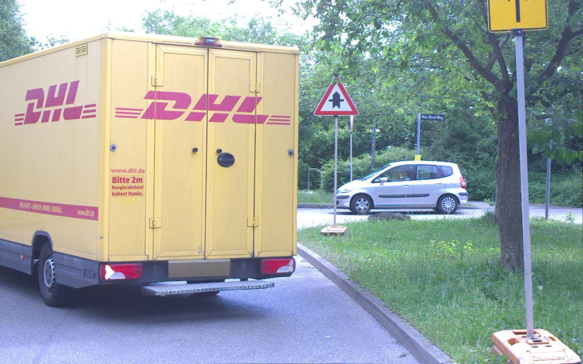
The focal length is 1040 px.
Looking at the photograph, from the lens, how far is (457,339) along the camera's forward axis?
318 inches

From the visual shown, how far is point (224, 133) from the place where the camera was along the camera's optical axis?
9.73 meters

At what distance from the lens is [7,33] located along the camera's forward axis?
3180 cm

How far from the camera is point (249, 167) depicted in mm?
9886

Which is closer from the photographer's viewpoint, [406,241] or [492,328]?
[492,328]

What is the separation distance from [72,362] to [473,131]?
98.8ft

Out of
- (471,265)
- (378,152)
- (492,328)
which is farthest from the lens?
(378,152)

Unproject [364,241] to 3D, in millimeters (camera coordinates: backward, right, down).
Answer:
(-17906, 1294, 1075)

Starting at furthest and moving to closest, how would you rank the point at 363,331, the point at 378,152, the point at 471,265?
1. the point at 378,152
2. the point at 471,265
3. the point at 363,331

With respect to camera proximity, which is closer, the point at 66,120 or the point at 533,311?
the point at 533,311

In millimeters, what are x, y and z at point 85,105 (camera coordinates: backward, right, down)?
(-9815, -1929, -686)

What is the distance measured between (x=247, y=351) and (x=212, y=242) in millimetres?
1536

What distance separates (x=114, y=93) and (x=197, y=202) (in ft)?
4.15

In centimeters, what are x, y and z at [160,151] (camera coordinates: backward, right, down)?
(-946, -118, -24)

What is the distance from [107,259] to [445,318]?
301 centimetres

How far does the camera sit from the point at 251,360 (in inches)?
316

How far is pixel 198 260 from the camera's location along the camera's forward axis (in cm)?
963

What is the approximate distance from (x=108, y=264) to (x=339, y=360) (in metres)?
2.40

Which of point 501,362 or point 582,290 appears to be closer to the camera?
point 501,362

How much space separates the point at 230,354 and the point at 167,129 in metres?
2.27

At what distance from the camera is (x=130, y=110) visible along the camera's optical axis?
9298 mm

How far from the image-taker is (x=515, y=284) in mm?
10529

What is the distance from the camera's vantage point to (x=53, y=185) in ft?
35.0
